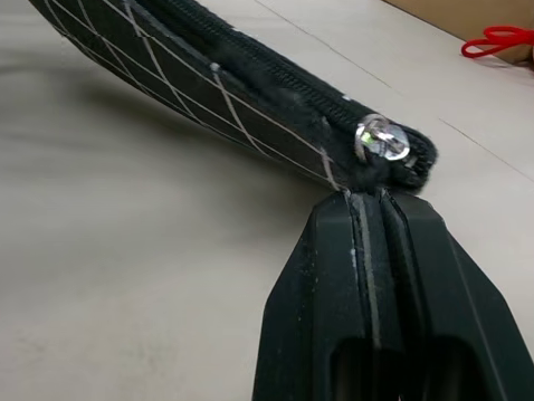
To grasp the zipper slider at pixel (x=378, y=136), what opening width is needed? ~1.2 centimetres
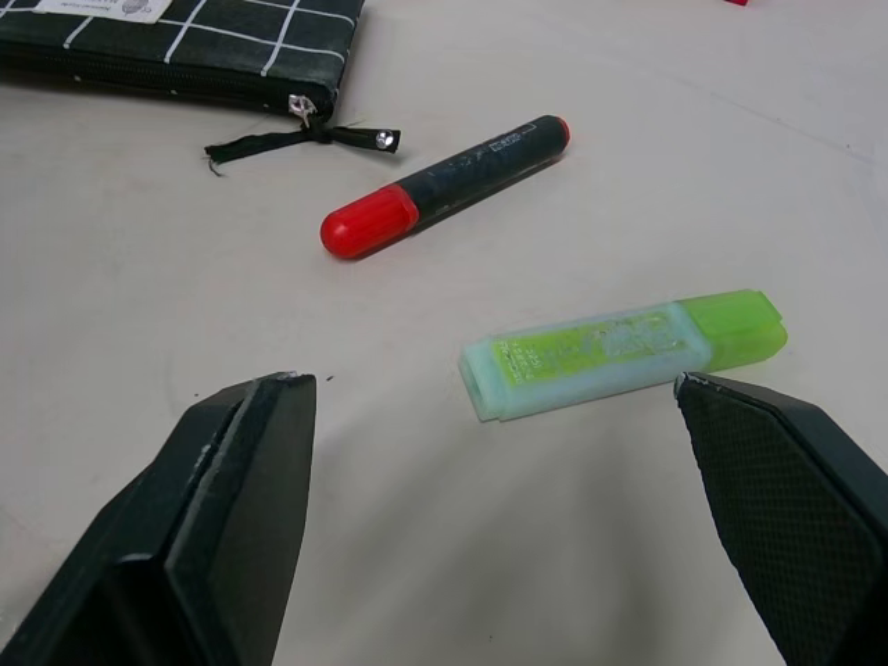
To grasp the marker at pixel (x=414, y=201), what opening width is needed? ~1.8 centimetres
